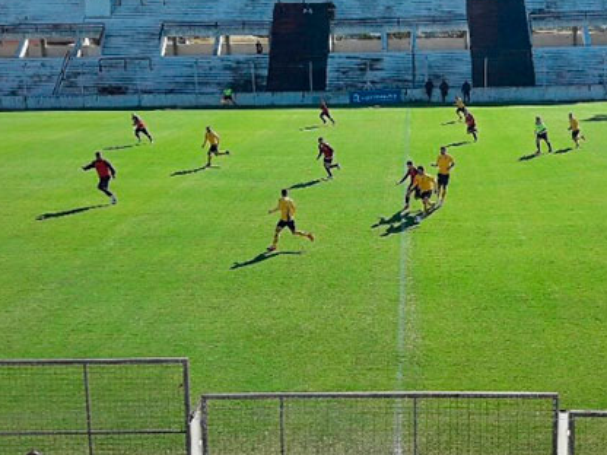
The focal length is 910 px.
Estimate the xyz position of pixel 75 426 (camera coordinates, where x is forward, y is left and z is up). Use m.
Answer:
(11.41, 2.80, -2.45)

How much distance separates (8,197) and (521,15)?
141ft

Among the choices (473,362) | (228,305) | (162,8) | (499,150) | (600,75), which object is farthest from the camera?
(162,8)

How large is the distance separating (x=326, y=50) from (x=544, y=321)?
150 ft

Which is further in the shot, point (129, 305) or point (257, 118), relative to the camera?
point (257, 118)

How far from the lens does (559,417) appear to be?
891cm

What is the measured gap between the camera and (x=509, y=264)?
17.5 metres

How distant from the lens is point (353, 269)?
57.8ft

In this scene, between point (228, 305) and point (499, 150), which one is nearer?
point (228, 305)

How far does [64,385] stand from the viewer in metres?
12.6

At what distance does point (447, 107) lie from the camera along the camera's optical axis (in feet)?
152

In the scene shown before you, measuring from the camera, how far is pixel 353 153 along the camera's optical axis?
3107 cm

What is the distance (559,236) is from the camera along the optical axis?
19319 mm

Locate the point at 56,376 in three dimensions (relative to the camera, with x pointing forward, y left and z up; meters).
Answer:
(12.96, 3.44, -2.09)

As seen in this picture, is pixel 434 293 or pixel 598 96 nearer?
pixel 434 293

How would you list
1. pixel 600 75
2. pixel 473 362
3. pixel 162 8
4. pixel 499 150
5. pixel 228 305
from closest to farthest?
pixel 473 362 < pixel 228 305 < pixel 499 150 < pixel 600 75 < pixel 162 8

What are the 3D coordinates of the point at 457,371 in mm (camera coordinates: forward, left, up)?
(12501, -2126, -1987)

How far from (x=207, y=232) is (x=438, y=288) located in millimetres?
6590

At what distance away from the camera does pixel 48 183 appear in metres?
27.4

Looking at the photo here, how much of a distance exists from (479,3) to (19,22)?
3135 centimetres

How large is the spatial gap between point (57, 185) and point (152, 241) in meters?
7.87

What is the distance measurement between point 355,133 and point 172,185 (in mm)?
11889

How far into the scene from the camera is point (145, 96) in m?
51.7
